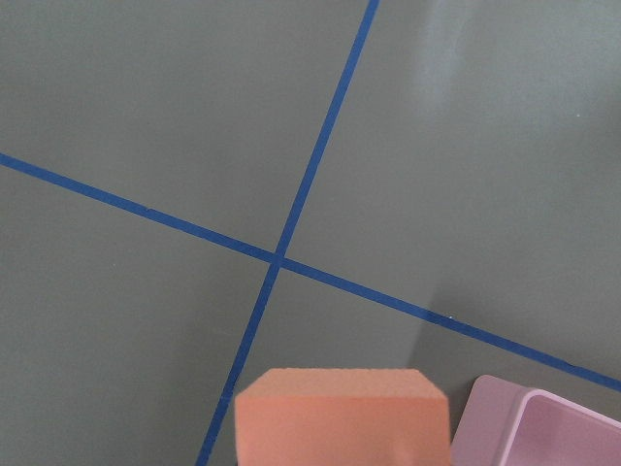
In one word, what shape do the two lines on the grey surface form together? Cross
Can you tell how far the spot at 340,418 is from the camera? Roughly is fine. 11 cm
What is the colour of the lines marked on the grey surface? The lines on the grey surface are blue.
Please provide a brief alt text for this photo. A grey surface marked with lines, with a salmon-coloured object at the bottom and part of a pink object in the lower right corner.
